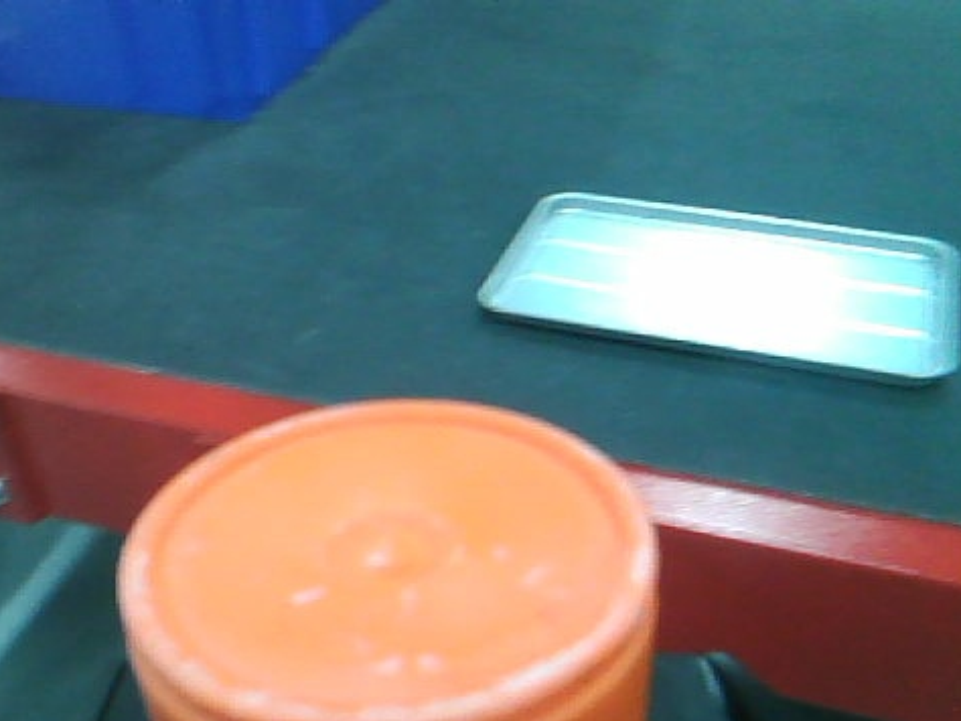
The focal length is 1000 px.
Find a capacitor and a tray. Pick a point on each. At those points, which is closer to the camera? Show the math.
Capacitor: at (392, 610), depth ≈ 7.8 cm
Tray: at (726, 284), depth ≈ 54.2 cm
Depths: 7.8 < 54.2
Answer: capacitor
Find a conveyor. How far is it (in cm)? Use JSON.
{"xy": [262, 225], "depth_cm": 63.9}
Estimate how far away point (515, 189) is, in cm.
64.8
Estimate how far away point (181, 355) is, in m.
0.540
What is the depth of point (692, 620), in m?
0.431
